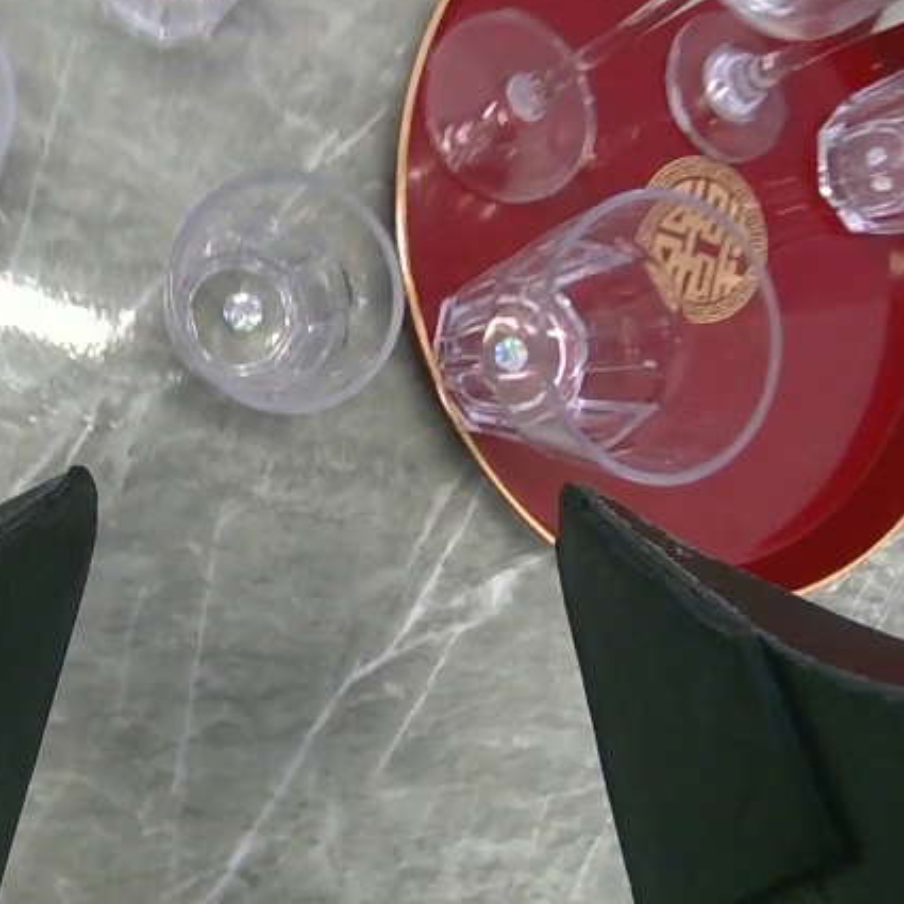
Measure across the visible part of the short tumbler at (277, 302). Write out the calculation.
True size ≈ 8.2 cm
Endpoints: (221, 391), (348, 191)
Size in pixels = √((348 - 221)² + (391 - 191)²) = 237 px
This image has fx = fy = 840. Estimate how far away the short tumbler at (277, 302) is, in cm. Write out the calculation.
Depth = focal length × true size / size in pixels = 840 × 8.2 / 237 = 29.1 cm
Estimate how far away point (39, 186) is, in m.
0.26
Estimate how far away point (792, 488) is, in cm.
36.7
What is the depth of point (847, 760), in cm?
6.0
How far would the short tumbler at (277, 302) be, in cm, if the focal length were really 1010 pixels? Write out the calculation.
Depth = focal length × true size / size in pixels = 1010 × 8.2 / 237 = 34.9 cm
